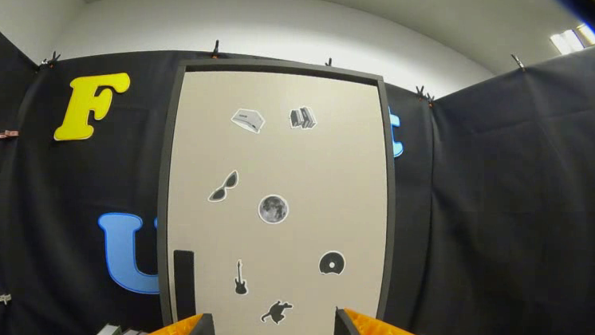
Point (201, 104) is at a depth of fifteen inches.
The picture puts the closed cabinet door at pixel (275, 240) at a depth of fourteen inches.
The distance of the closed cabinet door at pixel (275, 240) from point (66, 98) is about forty-two inches.
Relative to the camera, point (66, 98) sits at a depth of twenty-eight inches.
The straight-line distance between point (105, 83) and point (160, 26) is twenty-three inches.
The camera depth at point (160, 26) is forty-two inches.
